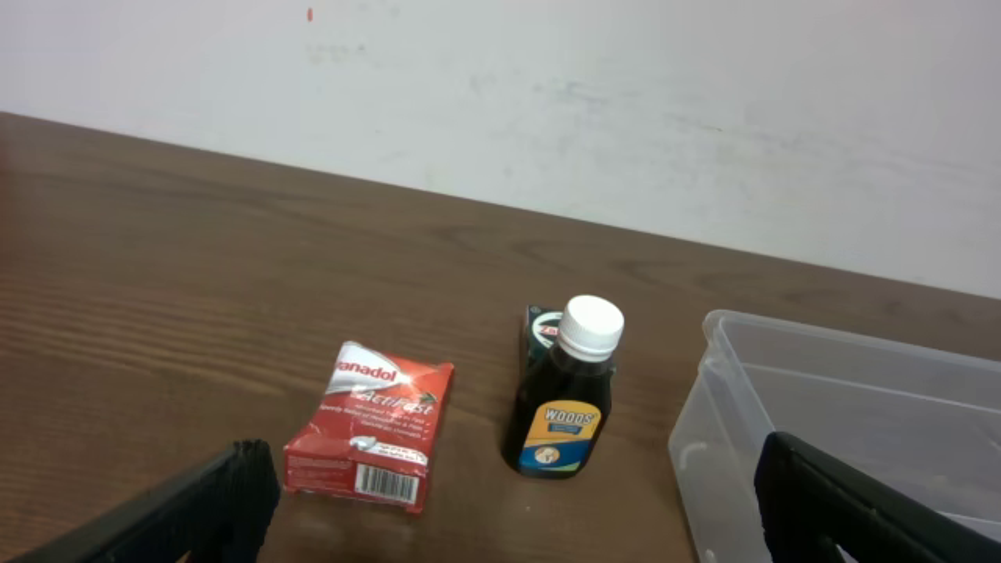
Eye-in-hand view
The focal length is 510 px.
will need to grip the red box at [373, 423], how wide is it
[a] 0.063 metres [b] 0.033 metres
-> a
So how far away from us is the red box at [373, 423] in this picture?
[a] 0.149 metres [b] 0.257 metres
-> b
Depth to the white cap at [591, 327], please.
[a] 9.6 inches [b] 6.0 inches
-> a
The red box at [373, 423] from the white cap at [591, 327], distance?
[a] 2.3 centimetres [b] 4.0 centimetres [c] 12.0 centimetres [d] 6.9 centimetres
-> c
